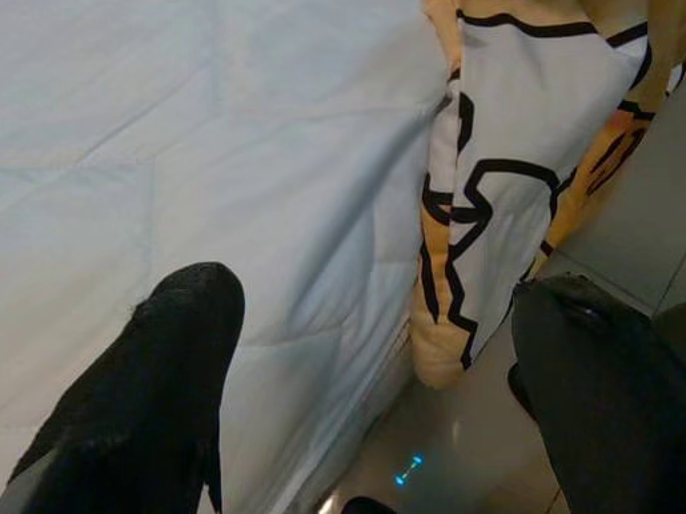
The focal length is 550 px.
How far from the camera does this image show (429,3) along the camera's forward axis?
24.4cm

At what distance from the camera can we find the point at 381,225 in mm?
259

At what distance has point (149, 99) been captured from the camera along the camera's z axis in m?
0.245

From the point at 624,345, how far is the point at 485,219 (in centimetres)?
19.8

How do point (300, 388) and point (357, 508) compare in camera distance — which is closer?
point (300, 388)

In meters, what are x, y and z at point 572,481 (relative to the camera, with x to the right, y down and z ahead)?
(0.033, 0.032, 0.078)

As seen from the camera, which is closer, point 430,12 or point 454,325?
point 430,12

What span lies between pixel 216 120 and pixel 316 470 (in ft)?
0.617

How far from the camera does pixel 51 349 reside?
206 mm

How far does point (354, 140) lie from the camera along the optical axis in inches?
9.51

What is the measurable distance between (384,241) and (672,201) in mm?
850

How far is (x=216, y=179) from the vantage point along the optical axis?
23.1 cm

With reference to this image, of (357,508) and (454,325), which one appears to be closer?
(454,325)

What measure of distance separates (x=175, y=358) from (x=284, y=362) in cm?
16.4

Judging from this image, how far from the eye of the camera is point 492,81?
25.4 centimetres

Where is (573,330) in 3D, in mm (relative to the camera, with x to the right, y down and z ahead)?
(34, 11, 82)

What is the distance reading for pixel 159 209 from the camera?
22.6 centimetres

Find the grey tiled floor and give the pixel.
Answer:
(648, 185)
